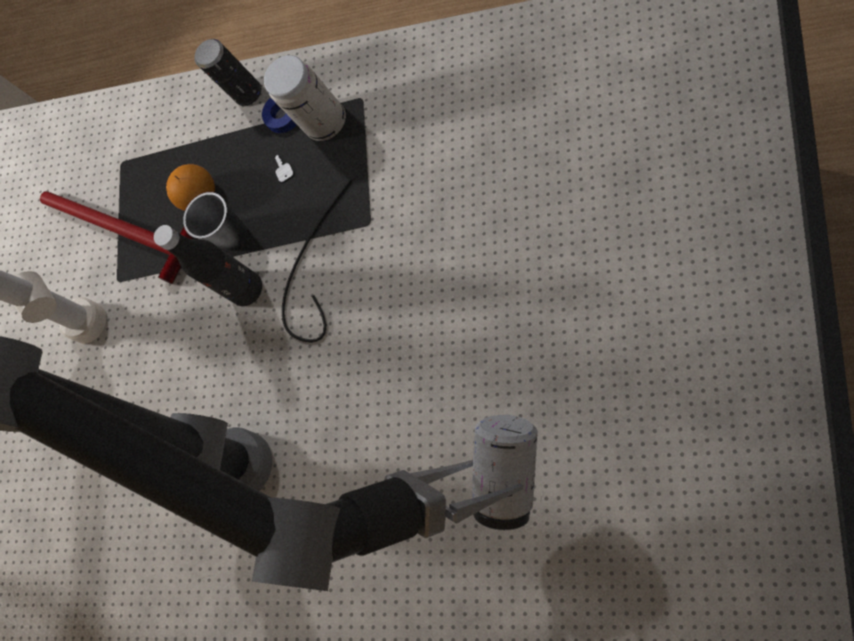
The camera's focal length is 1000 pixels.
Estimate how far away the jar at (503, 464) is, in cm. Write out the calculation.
Physical size: about 13.9 cm
Edge pixels: (501, 530), (506, 415)
Apparent size = sqrt((506 - 501)^2 + (530 - 415)^2) = 115 px
Depth = focal length * physical size / apparent size = 1000 * 13.9 / 115 = 120.9 cm
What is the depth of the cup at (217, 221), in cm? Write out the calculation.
Physical size: about 10.1 cm
Edge pixels: (187, 206), (245, 235)
Apparent size = sqrt((245 - 187)^2 + (235 - 206)^2) = 65 px
Depth = focal length * physical size / apparent size = 1000 * 10.1 / 65 = 155.4 cm
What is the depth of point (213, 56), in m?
1.587
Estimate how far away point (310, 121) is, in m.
1.565
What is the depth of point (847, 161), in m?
2.078
